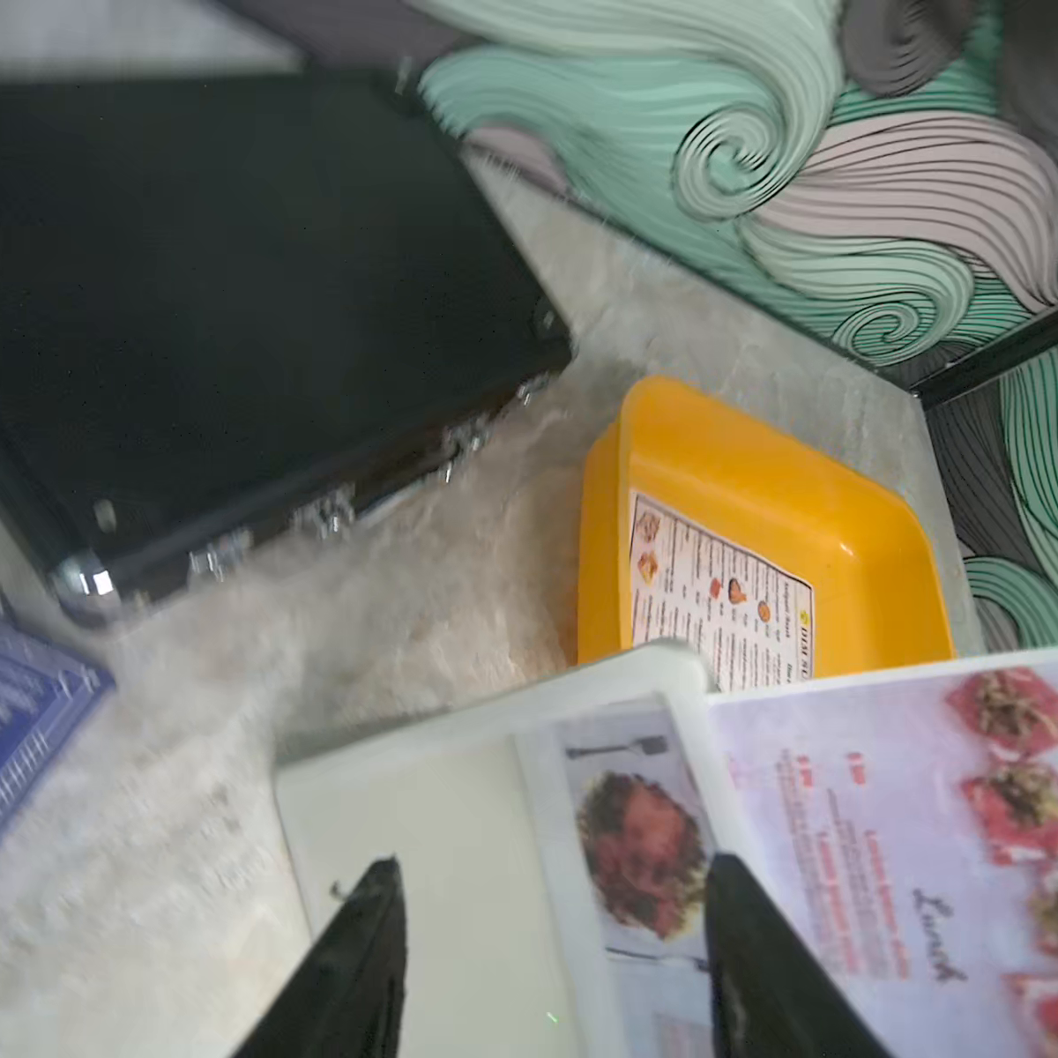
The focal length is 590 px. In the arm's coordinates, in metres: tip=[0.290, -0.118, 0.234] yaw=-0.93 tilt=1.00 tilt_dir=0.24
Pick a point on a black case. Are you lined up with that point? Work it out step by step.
Black case: at (198, 295)
Where the gripper would land if lowered straight down: (308, 844)
Offset right in the image ≈ -0.089 m
Offset up in the image ≈ 0.212 m
Image right, in the arm's axes = (cos(yaw), sin(yaw)) = (cos(-0.93), sin(-0.93)) = (0.598, -0.802)
Image up, in the arm's axes = (-sin(yaw), cos(yaw)) = (0.802, 0.598)
Move = offset right * image right + offset up * image up = -0.089 * (0.598, -0.802) + 0.212 * (0.802, 0.598) = (0.117, 0.198) m
New position = tip + move = (0.290, -0.118) + (0.117, 0.198) = (0.407, 0.080) m
Distance to move = sqrt(0.117^2 + 0.198^2) = 0.230 m
Lined up (within 0.02 m)? 0.230 >= 0.02, so no
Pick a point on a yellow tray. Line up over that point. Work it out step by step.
Yellow tray: at (739, 479)
Where the gripper would land if lowered straight down: (308, 844)
Offset right in the image ≈ 0.302 m
Offset up in the image ≈ 0.253 m
Image right, in the arm's axes = (cos(yaw), sin(yaw)) = (cos(-0.93), sin(-0.93)) = (0.598, -0.802)
Image up, in the arm's axes = (-sin(yaw), cos(yaw)) = (0.802, 0.598)
Move = offset right * image right + offset up * image up = 0.302 * (0.598, -0.802) + 0.253 * (0.802, 0.598) = (0.384, -0.091) m
New position = tip + move = (0.290, -0.118) + (0.384, -0.091) = (0.674, -0.209) m
Distance to move = sqrt(0.384^2 + (-0.091)^2) = 0.395 m
Already lined up (within 0.02 m)? 0.395 >= 0.02, so no
